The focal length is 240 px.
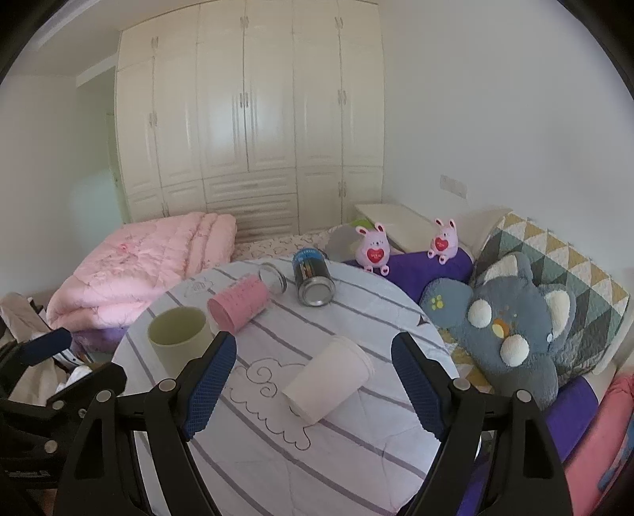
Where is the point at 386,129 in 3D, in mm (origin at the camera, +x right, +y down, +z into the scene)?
(657, -1267, 1833)

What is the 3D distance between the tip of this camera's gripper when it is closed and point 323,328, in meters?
0.267

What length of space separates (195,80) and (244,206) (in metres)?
1.243

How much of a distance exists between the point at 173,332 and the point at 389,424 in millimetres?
293

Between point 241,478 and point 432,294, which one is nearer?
point 241,478

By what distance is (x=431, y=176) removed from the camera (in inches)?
55.39

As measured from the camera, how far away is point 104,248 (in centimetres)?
110.1

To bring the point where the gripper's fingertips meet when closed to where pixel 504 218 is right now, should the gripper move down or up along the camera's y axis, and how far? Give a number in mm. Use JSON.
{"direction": "up", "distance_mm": 262}

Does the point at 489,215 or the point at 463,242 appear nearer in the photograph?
the point at 489,215

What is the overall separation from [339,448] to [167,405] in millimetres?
228

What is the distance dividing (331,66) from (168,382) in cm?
229.8

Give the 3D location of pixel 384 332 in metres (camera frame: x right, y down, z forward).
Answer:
(0.116, 0.095, 0.374)

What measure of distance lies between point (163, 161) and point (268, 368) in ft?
6.892

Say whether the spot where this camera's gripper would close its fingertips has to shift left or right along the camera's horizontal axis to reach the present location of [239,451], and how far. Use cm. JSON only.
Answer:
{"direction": "left", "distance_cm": 8.1}

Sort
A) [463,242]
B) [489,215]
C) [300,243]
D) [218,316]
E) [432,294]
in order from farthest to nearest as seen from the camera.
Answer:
[300,243] > [463,242] > [489,215] > [432,294] > [218,316]

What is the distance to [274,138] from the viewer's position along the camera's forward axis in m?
1.781

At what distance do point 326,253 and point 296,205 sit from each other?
2.640 feet

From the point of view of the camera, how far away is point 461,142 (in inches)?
41.44

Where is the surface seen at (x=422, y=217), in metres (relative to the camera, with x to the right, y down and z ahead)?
(0.796, -0.400, 1.613)

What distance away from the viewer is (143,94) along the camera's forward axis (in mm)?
1281

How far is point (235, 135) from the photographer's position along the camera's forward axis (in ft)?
5.593

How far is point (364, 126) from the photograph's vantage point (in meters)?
1.840

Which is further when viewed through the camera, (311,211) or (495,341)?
(311,211)

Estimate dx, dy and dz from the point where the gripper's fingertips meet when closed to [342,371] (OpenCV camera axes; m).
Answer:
(0.032, 0.071, 0.122)

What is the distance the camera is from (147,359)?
12.39 inches

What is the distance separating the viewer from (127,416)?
0.183ft

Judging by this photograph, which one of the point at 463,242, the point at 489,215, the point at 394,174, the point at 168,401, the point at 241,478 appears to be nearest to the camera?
the point at 168,401
